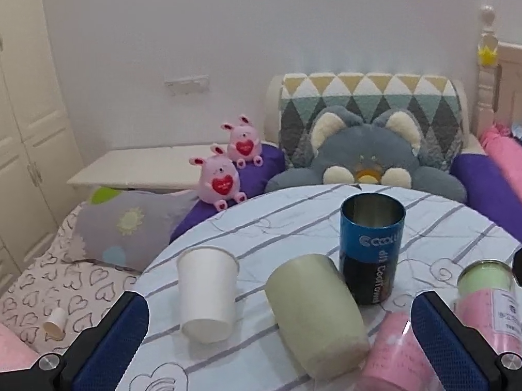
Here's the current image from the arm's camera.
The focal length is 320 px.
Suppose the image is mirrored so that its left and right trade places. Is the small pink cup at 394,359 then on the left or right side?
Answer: left
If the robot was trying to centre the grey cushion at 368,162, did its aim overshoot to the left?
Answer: yes
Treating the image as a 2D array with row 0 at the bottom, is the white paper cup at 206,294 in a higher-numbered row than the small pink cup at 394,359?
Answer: yes
